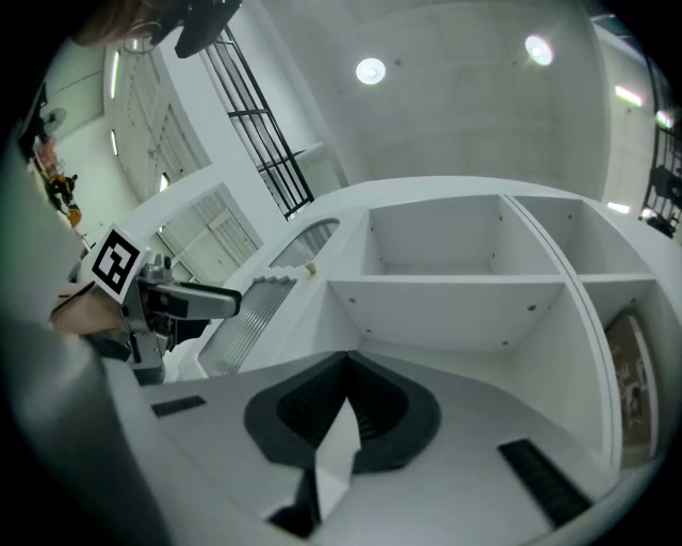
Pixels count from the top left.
distance to the surface at [347, 134] minus distance to the surface at [285, 151] (centimetres):
125
the surface at [343, 122] observed depth (centimetres):
318
farthest of the surface at [308, 266] and the surface at [200, 290]:
surface at [308, 266]
